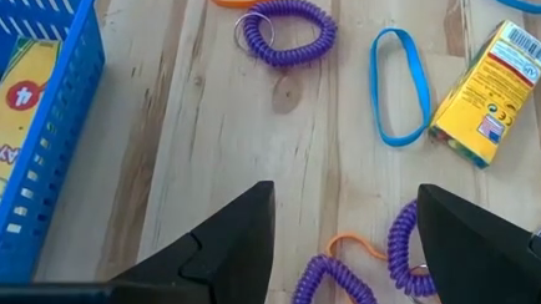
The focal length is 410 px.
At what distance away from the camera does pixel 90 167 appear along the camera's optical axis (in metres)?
0.217

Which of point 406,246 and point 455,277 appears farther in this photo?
point 406,246

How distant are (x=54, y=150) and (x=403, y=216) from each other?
169 mm

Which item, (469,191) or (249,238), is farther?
(469,191)

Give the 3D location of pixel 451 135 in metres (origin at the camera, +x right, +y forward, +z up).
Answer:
(0.100, 0.214, 0.009)

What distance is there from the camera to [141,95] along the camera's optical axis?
229mm

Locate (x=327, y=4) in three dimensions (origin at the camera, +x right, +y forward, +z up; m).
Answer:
(0.036, 0.251, 0.094)

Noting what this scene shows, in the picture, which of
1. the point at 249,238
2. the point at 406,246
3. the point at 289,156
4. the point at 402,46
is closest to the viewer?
the point at 249,238

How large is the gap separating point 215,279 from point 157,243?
155 mm

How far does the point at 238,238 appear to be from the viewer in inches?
2.92

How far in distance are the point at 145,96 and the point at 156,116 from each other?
0.045 feet

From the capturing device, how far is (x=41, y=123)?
0.163 metres

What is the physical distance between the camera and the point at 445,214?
8.6cm

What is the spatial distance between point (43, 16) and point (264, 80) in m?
0.116

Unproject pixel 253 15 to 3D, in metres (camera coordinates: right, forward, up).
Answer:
(-0.010, 0.238, 0.081)

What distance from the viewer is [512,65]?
0.228 meters

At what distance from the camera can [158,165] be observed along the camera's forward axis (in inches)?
8.59

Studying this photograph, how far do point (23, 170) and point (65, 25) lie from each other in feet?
0.296

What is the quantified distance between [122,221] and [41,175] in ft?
0.144

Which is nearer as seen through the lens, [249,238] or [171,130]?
[249,238]

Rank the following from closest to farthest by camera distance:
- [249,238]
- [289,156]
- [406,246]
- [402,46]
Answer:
[249,238], [406,246], [289,156], [402,46]

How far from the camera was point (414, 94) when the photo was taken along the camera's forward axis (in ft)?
0.770

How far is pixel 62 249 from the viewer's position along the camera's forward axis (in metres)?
0.205
